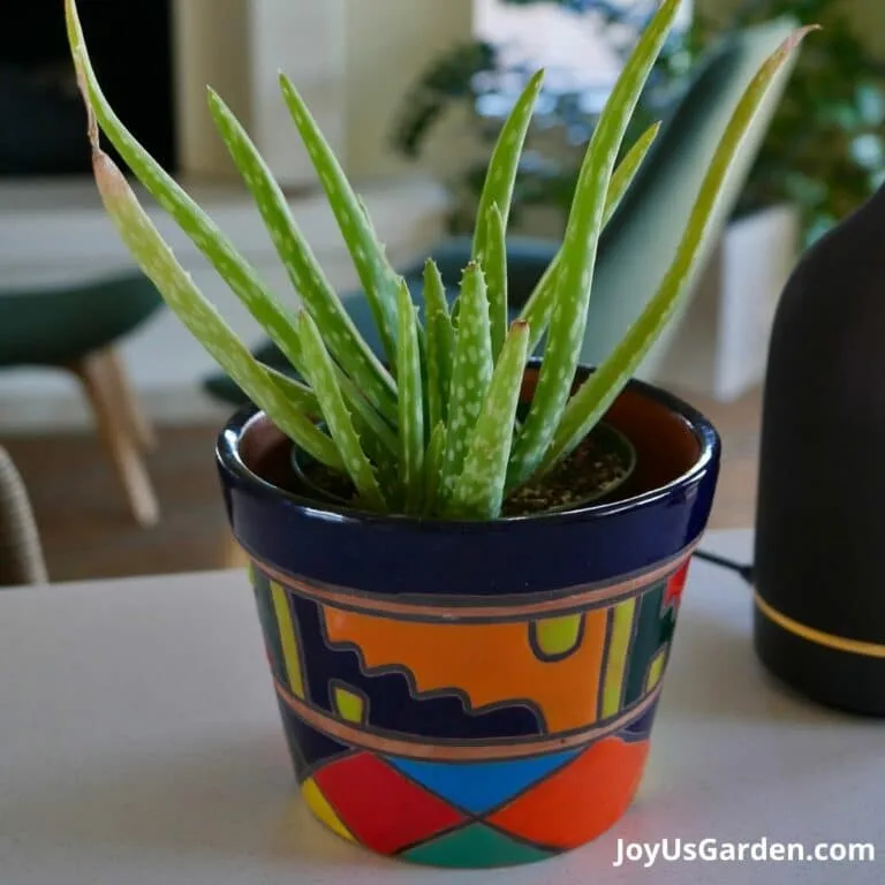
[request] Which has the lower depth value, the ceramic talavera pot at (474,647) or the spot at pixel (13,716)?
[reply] the ceramic talavera pot at (474,647)
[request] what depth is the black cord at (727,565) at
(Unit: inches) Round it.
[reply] 29in
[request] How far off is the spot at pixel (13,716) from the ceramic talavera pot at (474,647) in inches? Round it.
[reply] 8in
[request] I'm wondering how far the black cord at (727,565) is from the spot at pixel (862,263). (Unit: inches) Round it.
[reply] 7in
